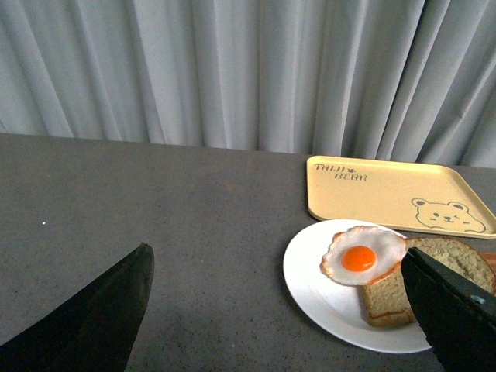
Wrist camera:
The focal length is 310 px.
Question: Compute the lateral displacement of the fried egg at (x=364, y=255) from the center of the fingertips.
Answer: right by 6 in

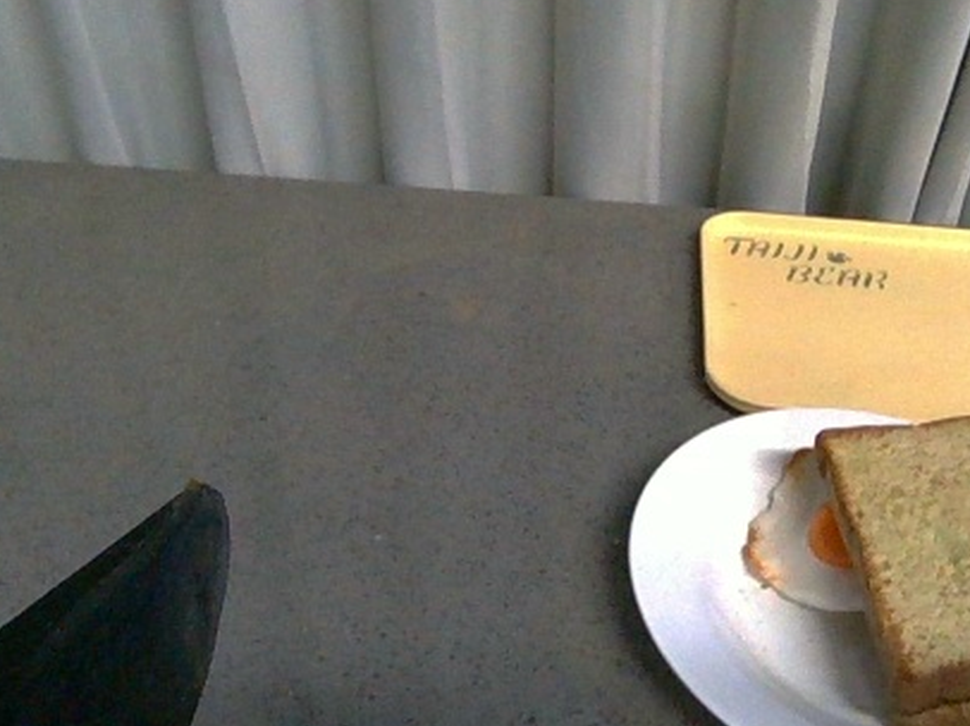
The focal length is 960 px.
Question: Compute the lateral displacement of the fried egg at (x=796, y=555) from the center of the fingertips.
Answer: right by 4 in

